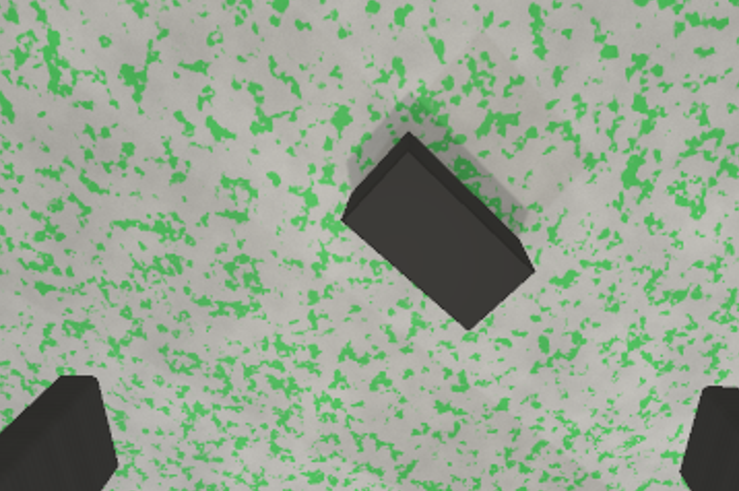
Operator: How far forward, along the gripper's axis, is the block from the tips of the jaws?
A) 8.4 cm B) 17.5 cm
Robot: B
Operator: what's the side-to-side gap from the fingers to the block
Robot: Right 1.2 cm.
